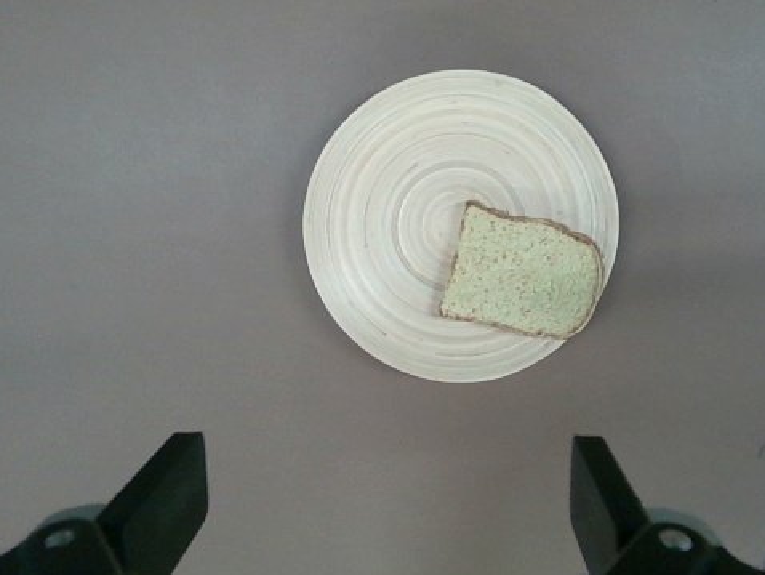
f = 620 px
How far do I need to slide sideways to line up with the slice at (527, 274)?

Right: 10.5cm.

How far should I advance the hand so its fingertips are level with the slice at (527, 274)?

43.5cm.

